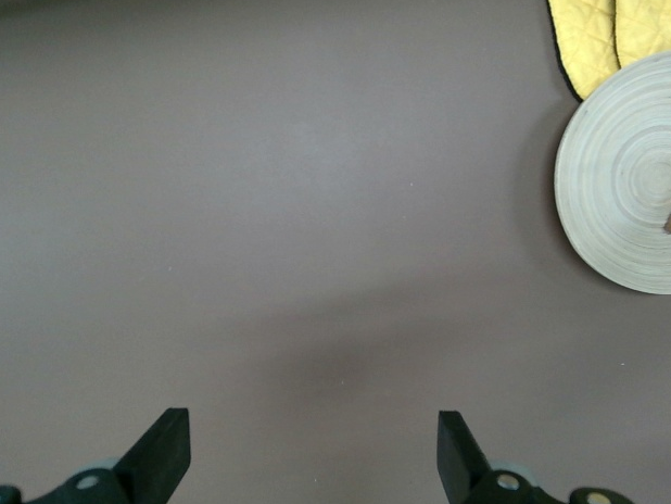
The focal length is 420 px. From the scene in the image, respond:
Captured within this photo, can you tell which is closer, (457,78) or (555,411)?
(457,78)

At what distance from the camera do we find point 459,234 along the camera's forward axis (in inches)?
21.76

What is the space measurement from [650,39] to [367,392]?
562 mm

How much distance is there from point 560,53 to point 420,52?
0.586 ft

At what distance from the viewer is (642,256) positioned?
0.54 m

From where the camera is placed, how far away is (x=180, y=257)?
0.56 m

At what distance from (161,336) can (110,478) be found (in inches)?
19.57

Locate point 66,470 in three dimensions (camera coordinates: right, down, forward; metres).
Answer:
(-0.379, 0.309, 0.589)

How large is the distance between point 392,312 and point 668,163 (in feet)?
1.33

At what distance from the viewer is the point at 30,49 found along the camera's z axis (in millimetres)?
536

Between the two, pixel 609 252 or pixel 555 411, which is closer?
pixel 609 252

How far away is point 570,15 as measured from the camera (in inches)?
20.23

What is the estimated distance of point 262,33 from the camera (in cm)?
53.2

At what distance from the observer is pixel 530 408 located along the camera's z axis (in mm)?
574

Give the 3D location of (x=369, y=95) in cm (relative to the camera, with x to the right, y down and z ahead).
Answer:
(4.4, -19.9, 53.7)

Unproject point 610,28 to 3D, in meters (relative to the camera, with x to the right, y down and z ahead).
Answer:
(0.338, -0.274, 0.512)

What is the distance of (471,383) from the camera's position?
1.874 ft

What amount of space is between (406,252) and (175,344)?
13.17 inches

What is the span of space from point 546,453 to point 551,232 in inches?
12.25

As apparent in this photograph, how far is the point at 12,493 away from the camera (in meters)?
0.10

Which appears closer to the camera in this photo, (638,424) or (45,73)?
(45,73)
